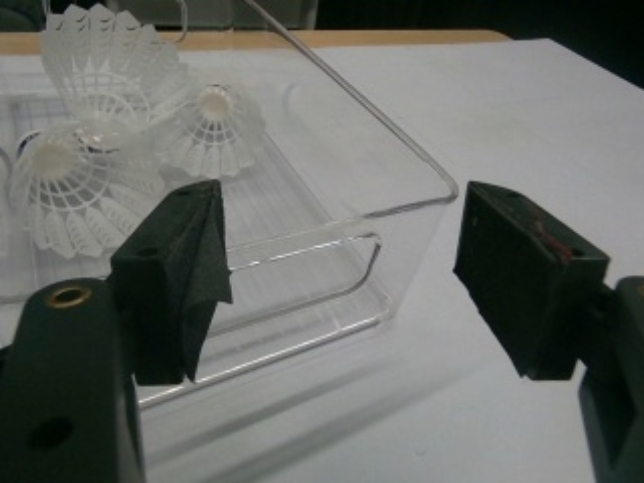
[request] How far would I have to move to get from the spot at (276,345) to the spot at (484,405) in a straight line in inches?
[reply] 3.7 inches
[request] Find the distance between the spot at (484,405) and the camera. [inches]
[reply] 7.4 inches
[request] How far is the spot at (226,465) from me, looking through this camera in inches?
[reply] 6.0 inches
[request] What's the camera's distance to the spot at (23,278) in inches?
[reply] 7.4 inches
[request] What's the distance from my viewpoint to the spot at (59,320) in inches?
[reply] 2.6 inches
[request] what is distance between the spot at (23,278) and the spot at (614,457)
[inches]
[reply] 8.4 inches
[request] What's the range from the camera to the spot at (524,389) in inches?
[reply] 7.8 inches
[request] Need to know the nearer one: the spot at (276,345) or the spot at (614,457).
[reply] the spot at (614,457)
